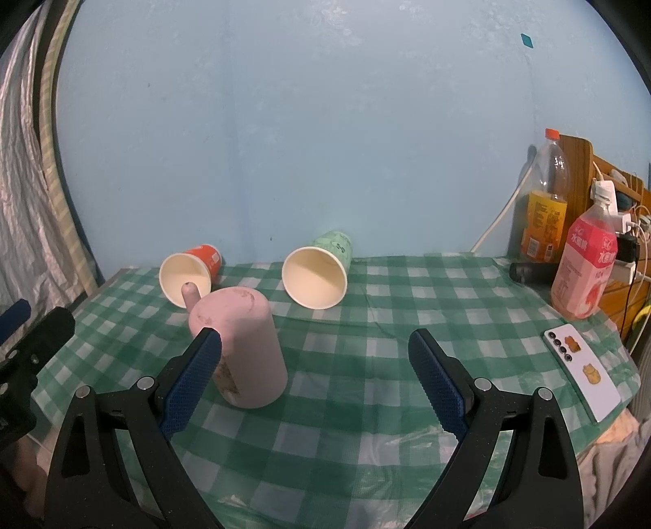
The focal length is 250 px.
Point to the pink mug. (240, 346)
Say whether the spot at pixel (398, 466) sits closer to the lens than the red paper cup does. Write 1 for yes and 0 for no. 1
